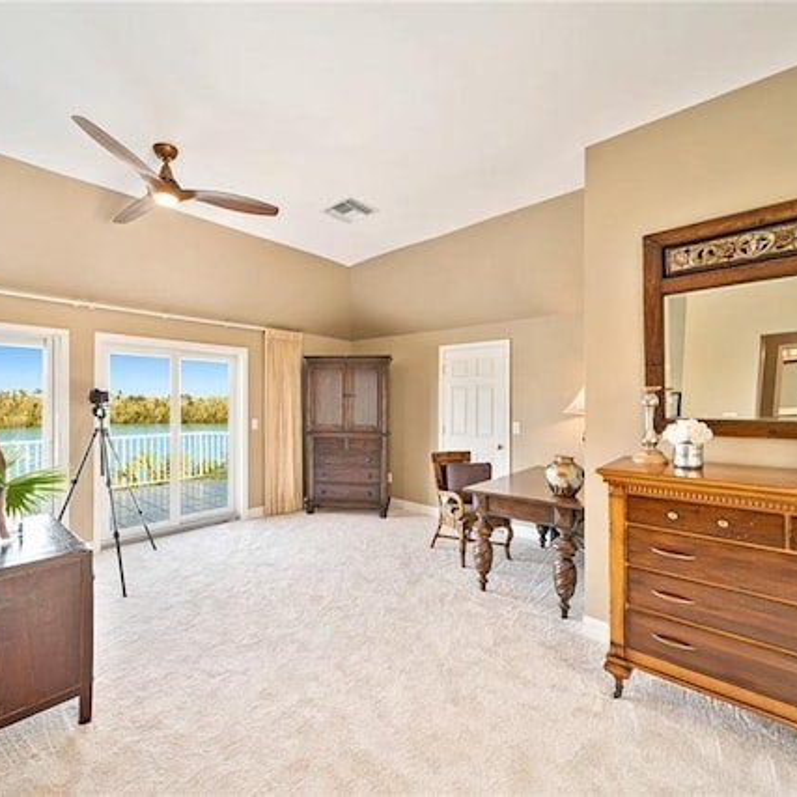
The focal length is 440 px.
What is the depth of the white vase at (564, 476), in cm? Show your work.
Edges: (564, 455), (564, 497)
Real size ≈ 28.2 cm
Size in the image = 497 - 455 = 42 px
Depth = focal length * real size / size in the image = 440 * 28.2 / 42 = 295.4 cm
